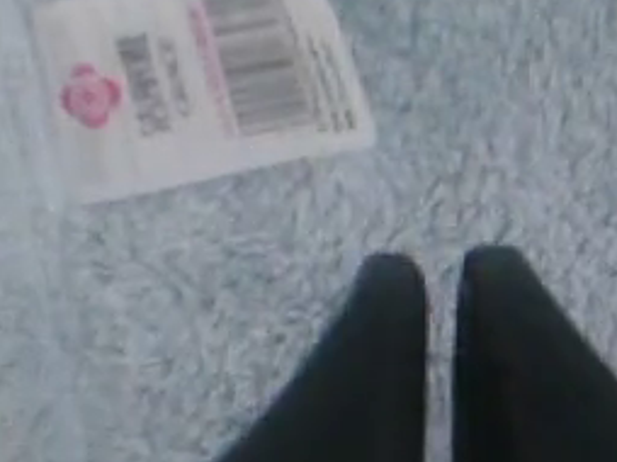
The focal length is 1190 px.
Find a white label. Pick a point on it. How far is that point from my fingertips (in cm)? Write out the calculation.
Where the fingertips would meet: at (457, 393), depth ≈ 12.0 cm
White label: at (202, 74), depth ≈ 18.0 cm
Forward = object depth - fingertip depth = 18.0 - 12.0 = 6.0 cm
Right of the fingertips ≈ -3.7 cm
Down from the fingertips ≈ -3.2 cm
Total distance = √(forward² + right² + down²) = √(6.0² + (-3.7)² + (-3.2)²) = 7.7 cm
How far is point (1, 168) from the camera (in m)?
0.18
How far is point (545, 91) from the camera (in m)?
0.18
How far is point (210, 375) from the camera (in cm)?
17.3
